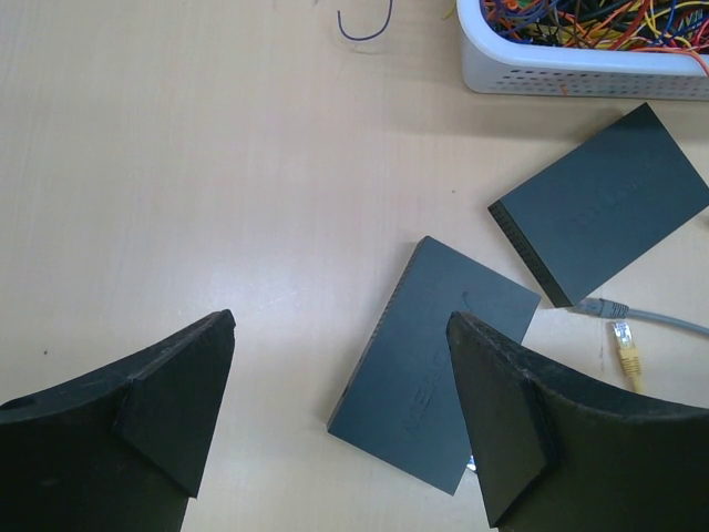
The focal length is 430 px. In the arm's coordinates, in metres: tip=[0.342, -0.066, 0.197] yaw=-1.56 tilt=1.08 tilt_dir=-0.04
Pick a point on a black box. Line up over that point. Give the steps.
Black box: pixel (397, 412)
Where the gripper would land: (328, 339)
Offset right in the picture ≈ 0.047 m
Offset up in the picture ≈ -0.052 m
Picture right, in the arm's axes = (cos(yaw), sin(yaw)) = (cos(-1.56), sin(-1.56)) = (0.011, -1.000)
Picture up, in the arm's axes = (-sin(yaw), cos(yaw)) = (1.000, 0.011)
Move = offset right × picture right + offset up × picture up = 0.047 × (0.011, -1.000) + (-0.052) × (1.000, 0.011) = (-0.051, -0.048) m
New position = tip + move = (0.342, -0.066) + (-0.051, -0.048) = (0.291, -0.114) m
Length of the move = √((-0.051)² + (-0.048)²) = 0.070 m
Lined up to begin with (within 0.02 m)? 0.070 ≥ 0.02, so no
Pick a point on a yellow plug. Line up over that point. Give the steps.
Yellow plug: pixel (628, 354)
Where the gripper would land: (328, 339)
Offset right in the picture ≈ 0.239 m
Offset up in the picture ≈ -0.014 m
Picture right, in the arm's axes = (cos(yaw), sin(yaw)) = (cos(-1.56), sin(-1.56)) = (0.011, -1.000)
Picture up, in the arm's axes = (-sin(yaw), cos(yaw)) = (1.000, 0.011)
Move = offset right × picture right + offset up × picture up = 0.239 × (0.011, -1.000) + (-0.014) × (1.000, 0.011) = (-0.011, -0.239) m
New position = tip + move = (0.342, -0.066) + (-0.011, -0.239) = (0.331, -0.305) m
Length of the move = √((-0.011)² + (-0.239)²) = 0.239 m
Lined up to begin with (within 0.02 m)? 0.239 ≥ 0.02, so no
